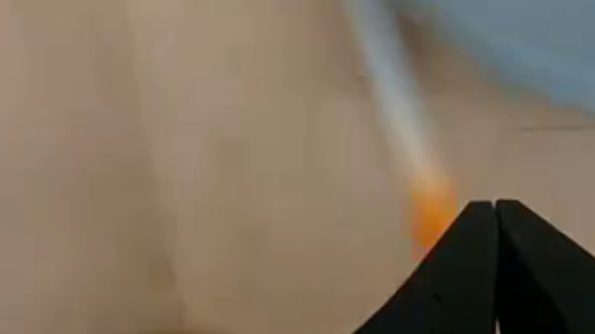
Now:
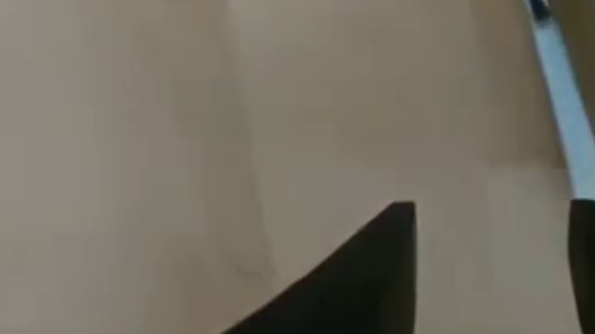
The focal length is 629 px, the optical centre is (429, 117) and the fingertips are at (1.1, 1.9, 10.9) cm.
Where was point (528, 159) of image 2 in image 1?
[350, 90]
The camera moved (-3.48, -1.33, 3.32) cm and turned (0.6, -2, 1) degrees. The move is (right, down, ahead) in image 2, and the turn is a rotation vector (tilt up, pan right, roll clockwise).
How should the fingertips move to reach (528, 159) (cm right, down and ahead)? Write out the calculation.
In image 1: (350, 90)
Lens distortion: small
With the camera's turn undone = (350, 90) rotated by (-0.6, 2, -1) degrees = (372, 98)
Shift in x = 372 - 528 = -156 px
Pixels from centre = 372 - 429 = -57 px
Depth = (focal length × move right - pixels from centre × move ahead) / shift = (629 × (-3.48) - (-57) × 3.32) / (-156) = (-2188.92 - (-189.24)) / (-156) = -1999.68 / (-156) = 12.8 cm
Right of the camera = (x - centre x) × depth / focal length = (528 - 429) × 12.8 / 629 = 2.0 cm
Down from the camera = (y - centre y) × depth / focal length = (159 - 117) × 12.8 / 629 = 0.9 cm
From the fingertips = (right, down, depth) - fingertips = (2.0, 0.9, 12.8) - (1.1, 1.9, 10.9) = (0.9, -1.0, 1.9) cm
Between the fingers? no
